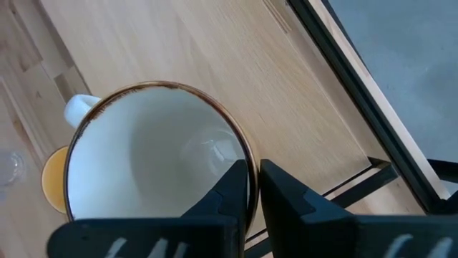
Q1. Let me know the depth of the mug.
A1. Maybe 13.7 centimetres.

Q2. Is the mug sitting left or right of the fingertips?
A2. That's left.

